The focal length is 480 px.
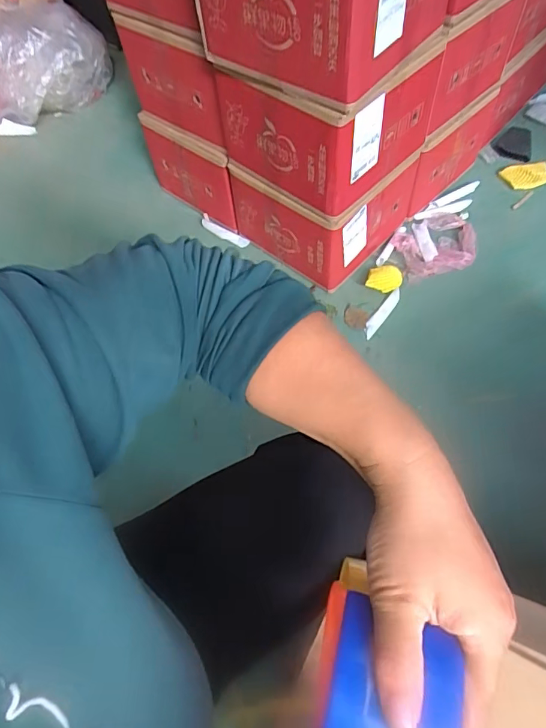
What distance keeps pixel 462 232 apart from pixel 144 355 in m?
1.05

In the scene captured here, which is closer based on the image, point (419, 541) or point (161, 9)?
point (419, 541)

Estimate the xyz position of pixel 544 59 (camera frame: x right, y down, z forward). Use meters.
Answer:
(0.711, -0.799, 1.245)

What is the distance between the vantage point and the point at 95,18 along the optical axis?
1.54 meters

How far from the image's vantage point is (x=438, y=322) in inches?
42.08

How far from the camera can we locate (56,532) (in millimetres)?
195

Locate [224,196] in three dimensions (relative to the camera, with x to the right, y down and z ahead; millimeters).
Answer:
(-114, -390, 1110)

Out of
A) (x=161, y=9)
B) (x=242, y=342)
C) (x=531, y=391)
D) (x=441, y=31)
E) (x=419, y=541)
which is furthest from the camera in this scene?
(x=531, y=391)

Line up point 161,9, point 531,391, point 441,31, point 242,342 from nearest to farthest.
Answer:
point 242,342
point 441,31
point 161,9
point 531,391

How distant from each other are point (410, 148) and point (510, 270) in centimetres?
37.4

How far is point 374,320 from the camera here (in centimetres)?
105.6

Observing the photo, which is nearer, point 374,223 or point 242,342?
point 242,342

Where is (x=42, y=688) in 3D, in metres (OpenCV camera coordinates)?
(-0.086, 0.122, 0.178)

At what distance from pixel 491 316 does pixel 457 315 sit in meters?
0.07

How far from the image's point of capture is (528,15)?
1.00 metres

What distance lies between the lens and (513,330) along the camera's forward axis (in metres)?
1.04

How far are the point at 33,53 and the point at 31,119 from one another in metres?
0.20

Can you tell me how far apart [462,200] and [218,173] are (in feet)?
1.97

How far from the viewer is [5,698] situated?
168mm

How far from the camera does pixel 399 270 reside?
105.7 cm

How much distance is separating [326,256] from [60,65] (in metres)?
1.15

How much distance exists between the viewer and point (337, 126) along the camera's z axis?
2.397ft

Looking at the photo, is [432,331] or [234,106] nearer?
[234,106]
